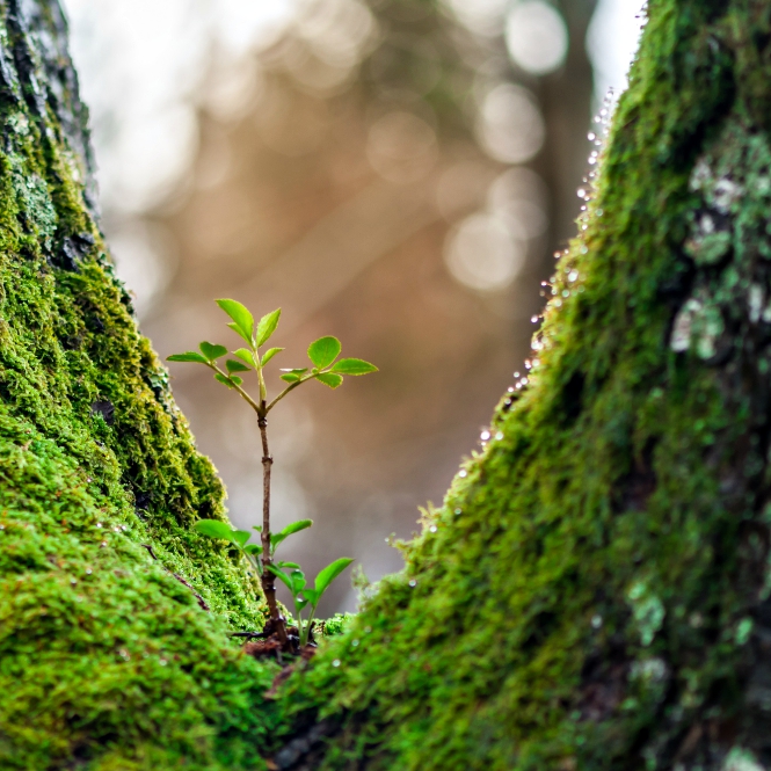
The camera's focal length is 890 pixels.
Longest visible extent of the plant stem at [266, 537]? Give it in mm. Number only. 82
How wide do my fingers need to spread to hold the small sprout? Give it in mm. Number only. 87
